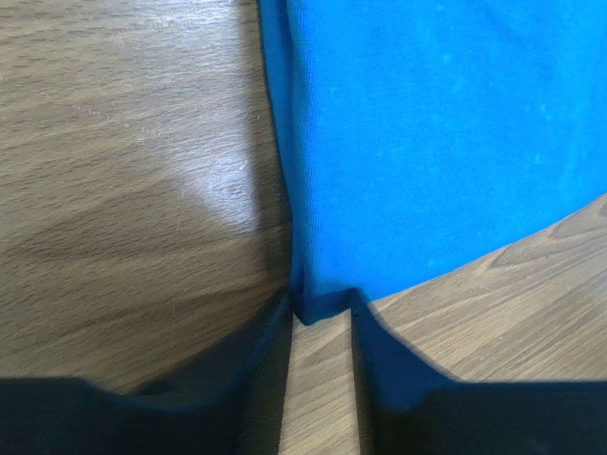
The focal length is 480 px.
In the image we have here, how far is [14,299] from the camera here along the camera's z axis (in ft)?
0.373

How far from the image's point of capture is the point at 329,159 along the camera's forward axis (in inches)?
5.36

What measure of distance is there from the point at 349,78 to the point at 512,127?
77 mm

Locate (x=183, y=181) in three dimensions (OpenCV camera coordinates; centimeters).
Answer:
(-3.1, -1.2, 12.5)

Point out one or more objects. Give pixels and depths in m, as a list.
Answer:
- shirt [483, 111]: 0.161 m

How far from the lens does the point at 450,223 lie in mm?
169

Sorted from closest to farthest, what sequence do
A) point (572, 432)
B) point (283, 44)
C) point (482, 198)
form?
point (572, 432) < point (283, 44) < point (482, 198)

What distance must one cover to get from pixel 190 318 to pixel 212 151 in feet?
0.159

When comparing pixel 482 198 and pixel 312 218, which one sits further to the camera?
pixel 482 198

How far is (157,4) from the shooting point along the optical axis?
0.362 feet

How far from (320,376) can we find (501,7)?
142mm

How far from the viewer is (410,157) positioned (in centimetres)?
15.0

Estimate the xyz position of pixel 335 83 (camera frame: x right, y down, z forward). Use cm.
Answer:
(0.9, -4.0, 13.0)

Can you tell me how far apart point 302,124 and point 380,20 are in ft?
0.120

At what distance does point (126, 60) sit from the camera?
11.1 centimetres

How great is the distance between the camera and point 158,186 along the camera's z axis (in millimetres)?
123

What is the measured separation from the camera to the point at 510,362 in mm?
246

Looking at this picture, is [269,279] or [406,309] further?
[406,309]
